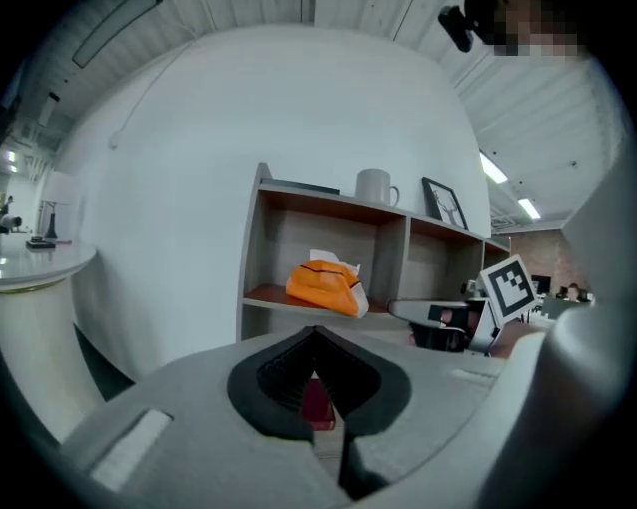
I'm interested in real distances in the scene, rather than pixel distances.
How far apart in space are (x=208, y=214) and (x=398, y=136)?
0.681m

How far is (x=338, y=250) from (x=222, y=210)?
0.342m

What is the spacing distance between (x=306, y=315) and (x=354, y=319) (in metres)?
0.138

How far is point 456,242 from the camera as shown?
41.3 cm

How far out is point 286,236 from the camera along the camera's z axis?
38.9 cm

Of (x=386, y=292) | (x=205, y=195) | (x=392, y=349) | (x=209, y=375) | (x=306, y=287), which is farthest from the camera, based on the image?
(x=205, y=195)

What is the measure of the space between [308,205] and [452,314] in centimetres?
31.5

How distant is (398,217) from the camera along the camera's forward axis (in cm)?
29.9

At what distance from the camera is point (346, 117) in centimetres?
40.5

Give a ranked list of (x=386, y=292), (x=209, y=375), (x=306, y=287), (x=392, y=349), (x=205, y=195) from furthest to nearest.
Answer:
(x=205, y=195)
(x=386, y=292)
(x=306, y=287)
(x=392, y=349)
(x=209, y=375)

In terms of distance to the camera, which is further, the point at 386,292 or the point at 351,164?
the point at 351,164

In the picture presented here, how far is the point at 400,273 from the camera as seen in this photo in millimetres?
284

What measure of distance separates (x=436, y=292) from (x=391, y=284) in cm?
28.4

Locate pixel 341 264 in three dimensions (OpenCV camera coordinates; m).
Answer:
(0.045, 0.019, 0.289)

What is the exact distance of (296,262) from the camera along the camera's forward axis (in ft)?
1.289

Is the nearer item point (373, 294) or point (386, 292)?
point (386, 292)

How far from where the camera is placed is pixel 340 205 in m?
0.295

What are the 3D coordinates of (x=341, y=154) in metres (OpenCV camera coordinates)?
(0.070, -0.301, 0.402)

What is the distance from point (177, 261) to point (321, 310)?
0.447 metres

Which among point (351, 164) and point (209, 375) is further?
point (351, 164)

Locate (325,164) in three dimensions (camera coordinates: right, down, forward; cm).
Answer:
(2.0, -26.0, 39.7)

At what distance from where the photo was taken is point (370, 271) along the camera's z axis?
414 millimetres

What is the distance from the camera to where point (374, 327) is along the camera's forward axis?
41.6cm
